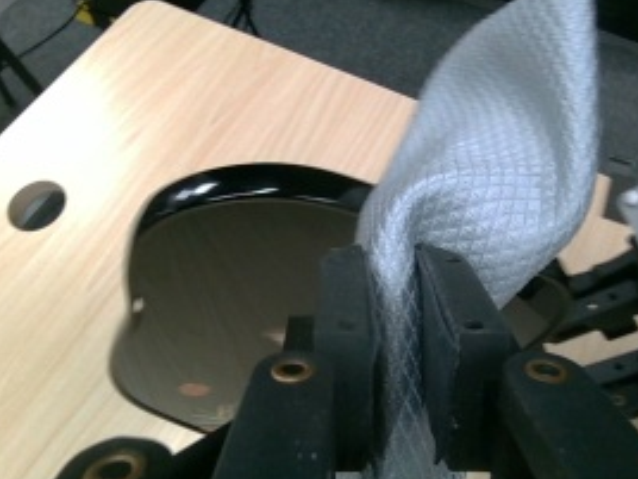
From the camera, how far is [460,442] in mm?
75

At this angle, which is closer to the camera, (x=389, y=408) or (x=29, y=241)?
(x=389, y=408)

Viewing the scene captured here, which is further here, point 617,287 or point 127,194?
point 127,194

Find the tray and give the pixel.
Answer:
(229, 294)

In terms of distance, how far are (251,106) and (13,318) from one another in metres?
0.263

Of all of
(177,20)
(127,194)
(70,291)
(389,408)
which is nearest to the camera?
(389,408)

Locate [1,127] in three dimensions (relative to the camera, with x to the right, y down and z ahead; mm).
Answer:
(-810, -285, 1358)

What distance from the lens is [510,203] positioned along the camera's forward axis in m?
0.101

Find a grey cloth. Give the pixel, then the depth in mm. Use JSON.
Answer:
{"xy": [484, 210], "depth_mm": 100}

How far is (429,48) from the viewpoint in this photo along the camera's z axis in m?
1.474

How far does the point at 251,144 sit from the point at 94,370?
0.223 m

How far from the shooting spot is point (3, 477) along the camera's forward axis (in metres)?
0.351

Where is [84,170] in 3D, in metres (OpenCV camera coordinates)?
(-0.203, -0.060, 0.460)

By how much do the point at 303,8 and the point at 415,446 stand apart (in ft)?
5.395

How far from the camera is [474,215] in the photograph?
100 mm

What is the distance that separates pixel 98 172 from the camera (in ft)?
1.502

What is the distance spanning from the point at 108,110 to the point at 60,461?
0.302 metres

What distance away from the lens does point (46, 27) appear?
5.068 feet

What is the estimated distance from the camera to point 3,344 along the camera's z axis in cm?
39.3
